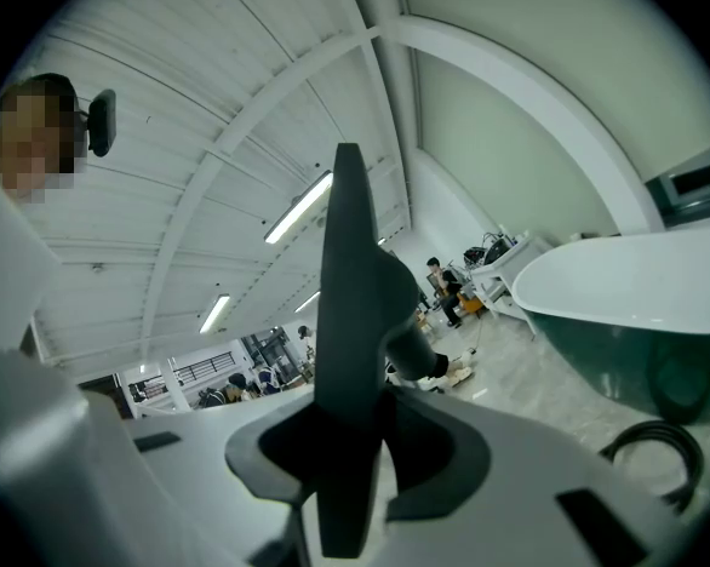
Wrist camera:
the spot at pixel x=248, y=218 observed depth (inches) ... 82.4
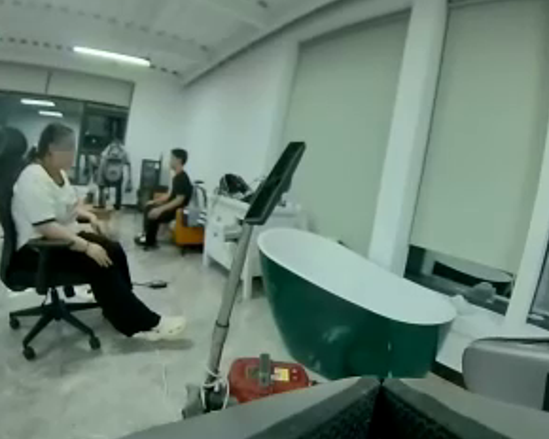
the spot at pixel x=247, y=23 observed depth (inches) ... 133.4
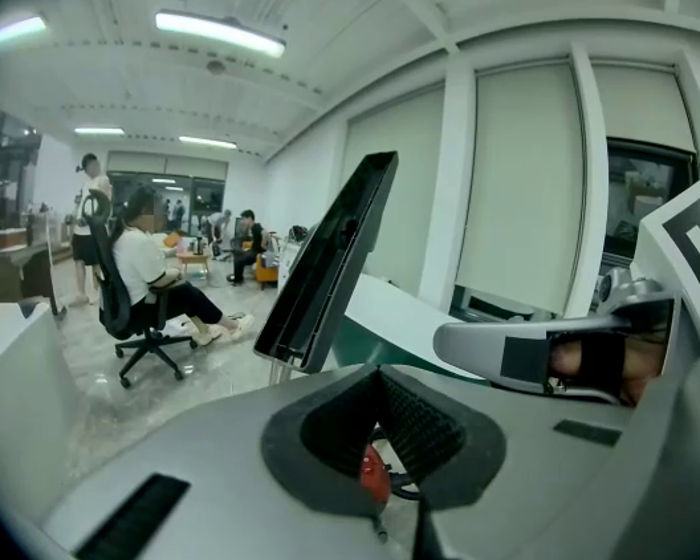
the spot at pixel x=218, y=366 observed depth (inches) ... 49.8
